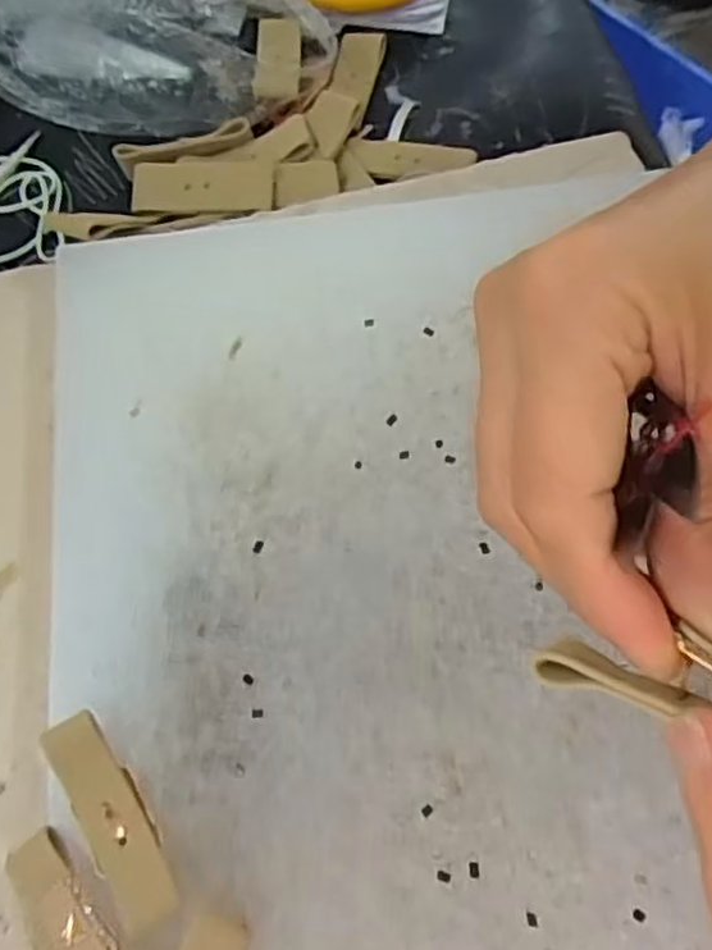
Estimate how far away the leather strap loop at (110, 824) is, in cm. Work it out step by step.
Edge pixels: (70, 716), (158, 923)
True size ≈ 6.2 cm
Apparent size = √((158 - 70)² + (923 - 716)²) = 225 px
Focal length ≈ 830 px
Depth = focal length × true size / apparent size = 830 × 6.2 / 225 = 22.9 cm
